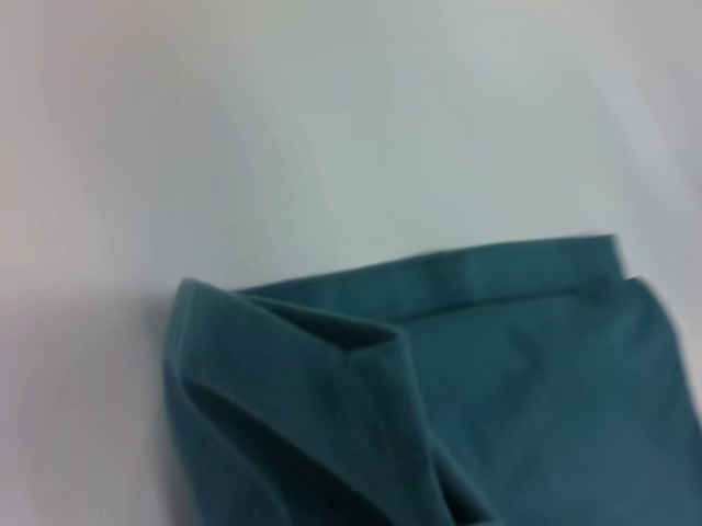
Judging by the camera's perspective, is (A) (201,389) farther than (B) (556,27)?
No

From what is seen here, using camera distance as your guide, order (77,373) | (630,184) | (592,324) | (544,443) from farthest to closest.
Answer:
1. (630,184)
2. (592,324)
3. (544,443)
4. (77,373)

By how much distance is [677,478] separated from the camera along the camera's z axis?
45.2cm

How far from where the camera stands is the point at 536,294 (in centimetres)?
44.0

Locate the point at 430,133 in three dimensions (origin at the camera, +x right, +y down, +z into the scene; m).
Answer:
(0.057, -0.089, 0.443)

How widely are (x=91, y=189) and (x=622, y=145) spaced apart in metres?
0.466

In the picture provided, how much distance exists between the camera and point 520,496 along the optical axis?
0.367 metres

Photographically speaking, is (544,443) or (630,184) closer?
(544,443)

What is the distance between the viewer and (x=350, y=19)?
1.437ft

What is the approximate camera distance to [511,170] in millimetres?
480

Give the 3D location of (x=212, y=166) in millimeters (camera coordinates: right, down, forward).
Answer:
(-66, -51, 334)

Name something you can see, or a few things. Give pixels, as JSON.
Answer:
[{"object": "shirt", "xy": [362, 407]}]

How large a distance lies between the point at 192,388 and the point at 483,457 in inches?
6.68

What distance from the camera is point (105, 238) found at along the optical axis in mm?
290

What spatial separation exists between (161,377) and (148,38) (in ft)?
0.570

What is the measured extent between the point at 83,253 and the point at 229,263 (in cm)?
6.6

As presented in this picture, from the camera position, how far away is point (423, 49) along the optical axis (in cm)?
47.2

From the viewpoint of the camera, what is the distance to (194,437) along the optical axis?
275mm
